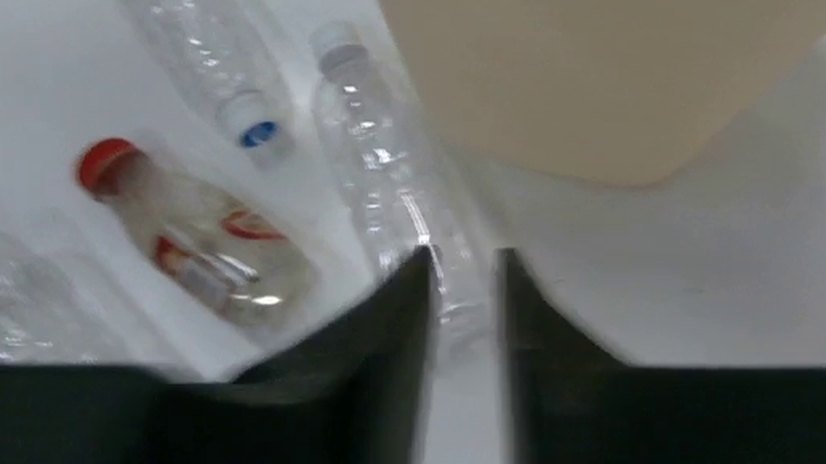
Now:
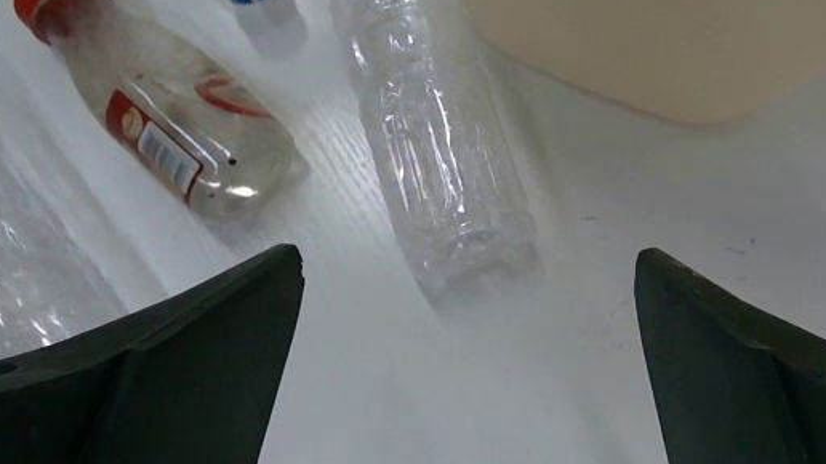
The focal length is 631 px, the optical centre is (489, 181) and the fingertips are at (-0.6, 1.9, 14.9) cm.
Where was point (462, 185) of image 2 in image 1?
[441, 270]
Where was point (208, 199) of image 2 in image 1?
[240, 311]
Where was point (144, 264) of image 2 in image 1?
[196, 371]
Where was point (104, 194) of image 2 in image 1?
[158, 318]
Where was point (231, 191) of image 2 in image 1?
[258, 301]
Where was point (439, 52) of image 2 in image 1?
[410, 164]
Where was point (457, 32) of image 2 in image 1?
[426, 145]
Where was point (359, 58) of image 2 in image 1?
[346, 179]
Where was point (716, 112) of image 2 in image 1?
[649, 177]
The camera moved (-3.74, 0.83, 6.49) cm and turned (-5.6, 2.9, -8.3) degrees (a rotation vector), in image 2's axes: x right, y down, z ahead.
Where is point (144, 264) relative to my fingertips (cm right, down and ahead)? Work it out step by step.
Match in image 1: (196, 371)
Lens distortion: small
Corrected for the turn = (196, 371) rotated by (5.6, -2.9, 8.3) degrees = (143, 263)
Parallax in x = 143 - 144 = -1 px, too small to triangulate
Estimated depth ~ 30.8 cm
Right of the camera ~ -17.0 cm
Down from the camera ~ 4.1 cm
From the fingertips = (right, down, depth) - fingertips = (-17.0, 4.1, 30.8) - (-0.6, 1.9, 14.9) = (-16.4, 2.2, 15.9) cm
Between the fingers? no
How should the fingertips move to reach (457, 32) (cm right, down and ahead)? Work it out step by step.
Match in image 1: (426, 145)
Lens distortion: small
Corrected for the turn = (426, 145) rotated by (5.6, -2.9, 8.3) degrees = (403, 71)
Parallax in x = 403 - 457 = -54 px
Pixels from centre = 403 - 489 = -86 px
Depth = (focal length * move right - pixels from centre * move ahead) / parallax = (631 * (-3.74) - (-86) * 6.49) / (-54) = (-2359.94 - (-558.14)) / (-54) = -1801.8 / (-54) = 33.4 cm
Right of the camera = (x - centre x) * depth / focal length = (457 - 489) * 33.4 / 631 = -1.7 cm
Down from the camera = (y - centre y) * depth / focal length = (32 - 181) * 33.4 / 631 = -7.9 cm
From the fingertips = (right, down, depth) - fingertips = (-1.7, -7.9, 33.4) - (-0.6, 1.9, 14.9) = (-1.1, -9.8, 18.5) cm
Between the fingers? no
